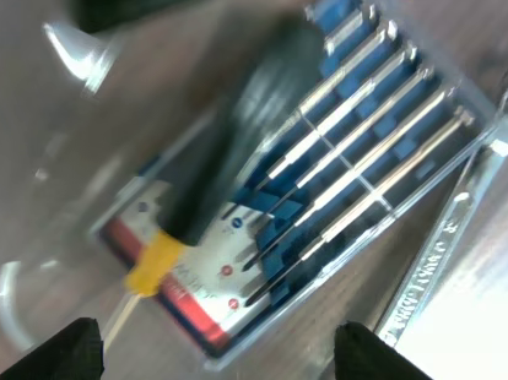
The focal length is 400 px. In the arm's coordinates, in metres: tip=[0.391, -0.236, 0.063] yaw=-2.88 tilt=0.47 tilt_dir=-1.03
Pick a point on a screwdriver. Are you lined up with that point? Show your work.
Screwdriver: at (250, 114)
Going straight down, the gripper lands at: (238, 287)
Gap right in the picture ≈ 0.005 m
Gap up in the picture ≈ 0.064 m
Picture right, in the arm's axes = (cos(yaw), sin(yaw)) = (cos(-2.88), sin(-2.88)) = (-0.966, -0.259)
Picture up, in the arm's axes = (-sin(yaw), cos(yaw)) = (0.259, -0.966)
Move = gap right × picture right + gap up × picture up = 0.005 × (-0.966, -0.259) + 0.064 × (0.259, -0.966) = (0.012, -0.063) m
New position = tip + move = (0.391, -0.236) + (0.012, -0.063) = (0.403, -0.299) m
Length of the move = √(0.012² + (-0.063)²) = 0.064 m
Lined up (within 0.02 m)? 0.064 ≥ 0.02, so no
